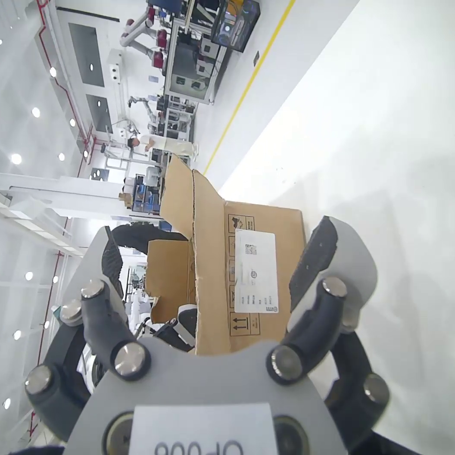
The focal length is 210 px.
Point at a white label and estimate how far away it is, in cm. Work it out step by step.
Position in the image: (256, 289)
Opposite edges: (256, 231), (256, 313)
Apparent span = 313 - 231 = 82 px
Physical span ≈ 11.9 cm
Distance from the camera = focal length · physical span / apparent span = 210 · 11.9 / 82 = 30.5 cm
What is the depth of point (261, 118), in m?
1.906
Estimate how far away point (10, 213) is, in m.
5.228
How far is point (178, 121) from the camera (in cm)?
539.4
